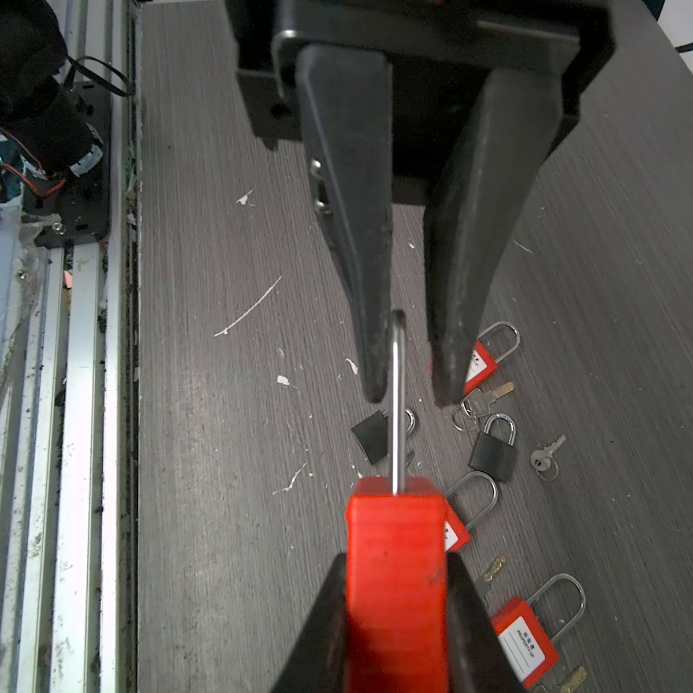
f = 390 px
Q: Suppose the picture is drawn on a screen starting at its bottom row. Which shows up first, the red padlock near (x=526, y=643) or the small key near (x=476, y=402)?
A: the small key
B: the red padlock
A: B
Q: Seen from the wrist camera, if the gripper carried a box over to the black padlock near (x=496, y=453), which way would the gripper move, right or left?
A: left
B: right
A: B
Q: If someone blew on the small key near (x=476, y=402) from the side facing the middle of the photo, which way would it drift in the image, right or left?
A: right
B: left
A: A
